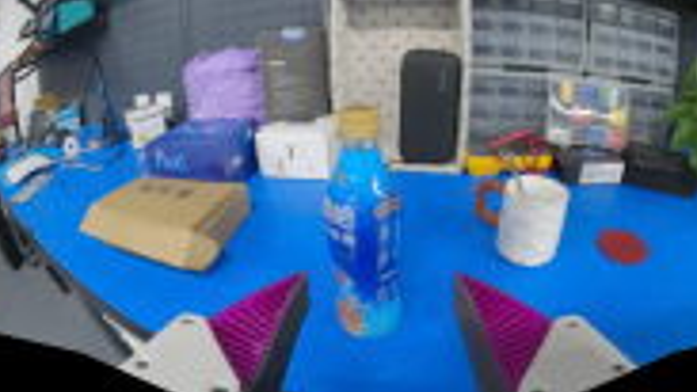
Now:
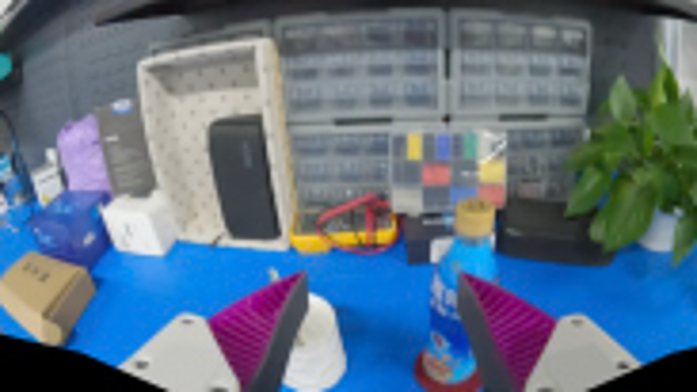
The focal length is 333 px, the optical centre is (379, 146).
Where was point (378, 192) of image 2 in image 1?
[533, 128]
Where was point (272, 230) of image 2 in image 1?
[448, 154]
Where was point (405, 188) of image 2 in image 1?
[560, 124]
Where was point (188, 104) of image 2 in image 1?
[369, 39]
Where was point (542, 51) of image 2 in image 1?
[647, 32]
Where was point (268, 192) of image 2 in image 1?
[454, 118]
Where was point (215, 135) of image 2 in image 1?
[410, 62]
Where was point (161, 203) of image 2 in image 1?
[333, 127]
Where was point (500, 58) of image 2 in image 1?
[621, 33]
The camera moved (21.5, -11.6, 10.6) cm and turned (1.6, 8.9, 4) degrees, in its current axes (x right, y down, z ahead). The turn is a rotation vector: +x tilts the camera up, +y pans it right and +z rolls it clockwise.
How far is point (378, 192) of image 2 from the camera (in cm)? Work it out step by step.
Match in image 1: (533, 128)
Lens distortion: too large to triangulate
Depth: about 59.8 cm
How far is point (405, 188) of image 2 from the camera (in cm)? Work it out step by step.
Match in image 1: (560, 124)
Lens distortion: too large to triangulate
Depth: about 53.4 cm
